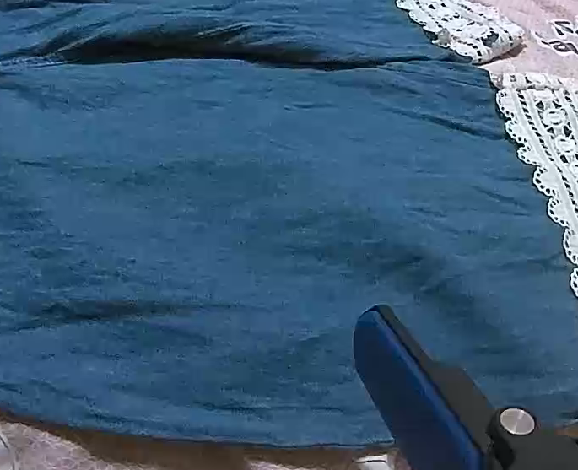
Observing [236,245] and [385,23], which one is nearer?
[236,245]

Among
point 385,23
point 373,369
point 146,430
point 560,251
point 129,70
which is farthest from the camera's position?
point 385,23

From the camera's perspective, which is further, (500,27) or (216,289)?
(500,27)

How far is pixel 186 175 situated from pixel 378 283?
8.5 cm

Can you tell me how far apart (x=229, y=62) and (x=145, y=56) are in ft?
0.148

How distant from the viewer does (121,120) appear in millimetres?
217

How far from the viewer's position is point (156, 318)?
6.60 inches

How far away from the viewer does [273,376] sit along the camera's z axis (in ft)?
0.535

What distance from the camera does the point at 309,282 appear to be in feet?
0.600

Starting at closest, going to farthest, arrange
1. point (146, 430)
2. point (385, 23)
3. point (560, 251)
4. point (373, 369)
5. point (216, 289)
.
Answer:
1. point (373, 369)
2. point (146, 430)
3. point (216, 289)
4. point (560, 251)
5. point (385, 23)

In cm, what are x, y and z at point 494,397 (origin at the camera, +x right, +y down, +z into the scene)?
(7.6, 5.8, 16.9)

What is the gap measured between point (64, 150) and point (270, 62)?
0.121 m

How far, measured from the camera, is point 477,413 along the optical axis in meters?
0.083

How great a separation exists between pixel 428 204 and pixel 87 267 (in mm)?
137

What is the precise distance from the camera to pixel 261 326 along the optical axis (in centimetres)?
17.1

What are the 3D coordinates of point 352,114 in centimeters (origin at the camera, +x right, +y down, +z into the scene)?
(3.2, -5.7, 24.6)

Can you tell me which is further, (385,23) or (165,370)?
(385,23)

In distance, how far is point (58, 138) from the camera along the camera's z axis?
20.2 cm

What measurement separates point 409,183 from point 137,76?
0.140 metres

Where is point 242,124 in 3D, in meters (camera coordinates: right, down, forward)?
(-0.020, -0.049, 0.226)

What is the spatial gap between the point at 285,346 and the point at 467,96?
17.9 centimetres

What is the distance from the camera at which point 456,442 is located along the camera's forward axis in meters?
0.078

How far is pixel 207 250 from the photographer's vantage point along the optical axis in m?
0.184
